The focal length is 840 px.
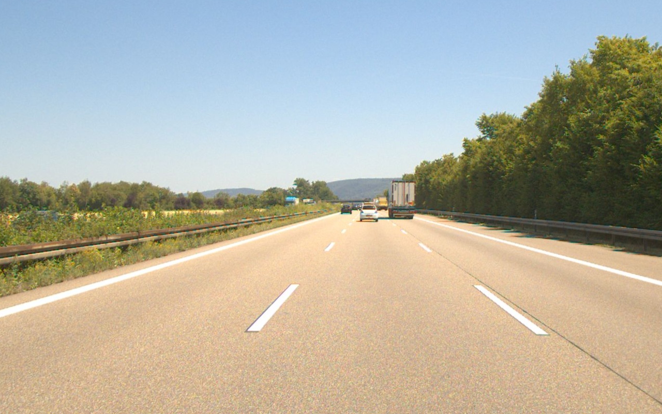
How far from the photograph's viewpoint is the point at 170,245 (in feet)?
87.6

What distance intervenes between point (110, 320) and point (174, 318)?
0.81 meters

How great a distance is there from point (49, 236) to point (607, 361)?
13.2m

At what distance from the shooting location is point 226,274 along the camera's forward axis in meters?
18.5

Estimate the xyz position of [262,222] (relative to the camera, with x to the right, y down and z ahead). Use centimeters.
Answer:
(-422, 93, 5262)

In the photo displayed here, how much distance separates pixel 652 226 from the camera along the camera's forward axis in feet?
104

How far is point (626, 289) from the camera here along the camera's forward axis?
597 inches

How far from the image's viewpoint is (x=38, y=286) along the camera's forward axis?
15.4m

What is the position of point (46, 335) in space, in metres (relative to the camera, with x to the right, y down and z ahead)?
(-3.24, 1.40, 9.82)

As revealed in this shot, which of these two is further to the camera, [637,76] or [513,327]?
[637,76]

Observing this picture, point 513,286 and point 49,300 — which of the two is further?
point 513,286

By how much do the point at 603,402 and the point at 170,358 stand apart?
13.8ft

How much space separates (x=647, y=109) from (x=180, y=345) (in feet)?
94.4

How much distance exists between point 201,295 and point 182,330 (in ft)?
13.0

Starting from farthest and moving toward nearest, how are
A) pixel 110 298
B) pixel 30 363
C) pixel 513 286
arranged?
pixel 513 286, pixel 110 298, pixel 30 363

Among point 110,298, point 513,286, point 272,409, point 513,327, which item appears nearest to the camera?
point 272,409

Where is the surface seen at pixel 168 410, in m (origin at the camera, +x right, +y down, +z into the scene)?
(-1.18, 1.42, 6.23)

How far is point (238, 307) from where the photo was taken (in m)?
12.4

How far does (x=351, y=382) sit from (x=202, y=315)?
4.69 metres

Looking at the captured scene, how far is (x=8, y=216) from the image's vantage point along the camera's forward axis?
1874cm

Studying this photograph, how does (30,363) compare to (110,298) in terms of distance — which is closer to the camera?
(30,363)

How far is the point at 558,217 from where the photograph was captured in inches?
1920

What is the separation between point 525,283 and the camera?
1629 cm
